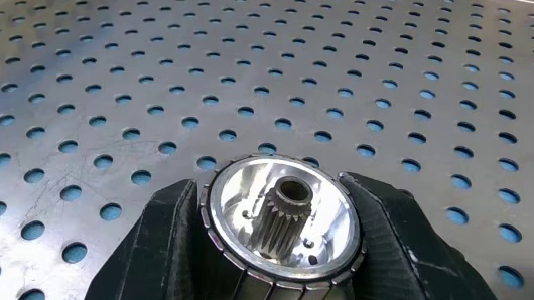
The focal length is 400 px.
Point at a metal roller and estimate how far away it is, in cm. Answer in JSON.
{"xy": [280, 244], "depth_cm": 8.1}
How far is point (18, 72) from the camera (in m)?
0.17
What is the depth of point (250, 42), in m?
0.19
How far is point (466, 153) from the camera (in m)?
0.14
